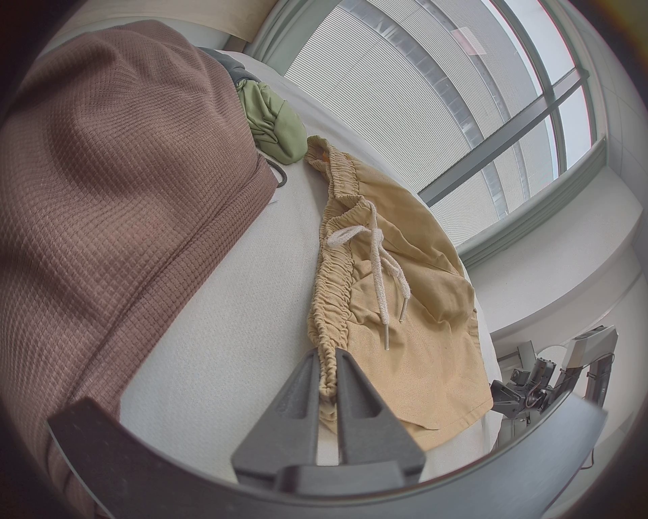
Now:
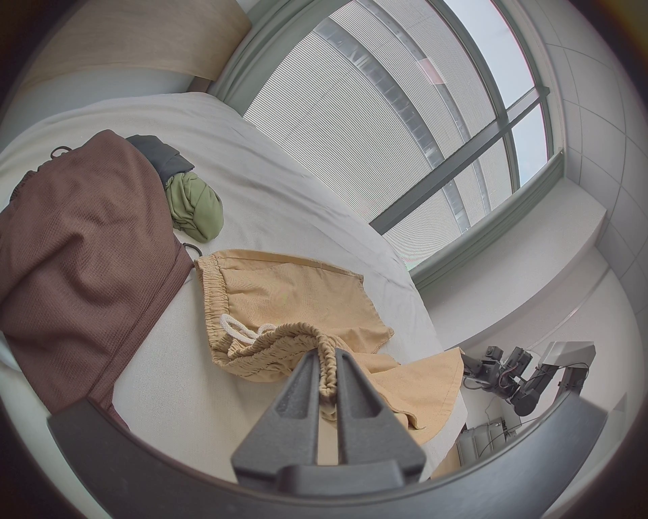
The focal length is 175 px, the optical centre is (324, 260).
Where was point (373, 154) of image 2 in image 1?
[416, 125]
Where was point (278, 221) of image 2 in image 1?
hidden
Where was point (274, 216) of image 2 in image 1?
hidden
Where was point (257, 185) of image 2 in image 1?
[318, 132]
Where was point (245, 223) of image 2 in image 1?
hidden
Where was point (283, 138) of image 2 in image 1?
[322, 104]
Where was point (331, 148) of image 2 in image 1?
[372, 117]
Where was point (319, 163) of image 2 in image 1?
[359, 132]
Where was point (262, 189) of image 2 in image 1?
[324, 137]
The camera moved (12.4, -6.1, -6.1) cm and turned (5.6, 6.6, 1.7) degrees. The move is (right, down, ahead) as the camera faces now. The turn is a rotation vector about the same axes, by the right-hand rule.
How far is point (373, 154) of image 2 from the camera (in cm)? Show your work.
Same point in image 1: (416, 125)
Lens distortion: too large to triangulate
Depth ≈ 113.8 cm
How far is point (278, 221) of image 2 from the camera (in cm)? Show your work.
Same point in image 1: hidden, so can't triangulate
Depth ≈ 43.3 cm
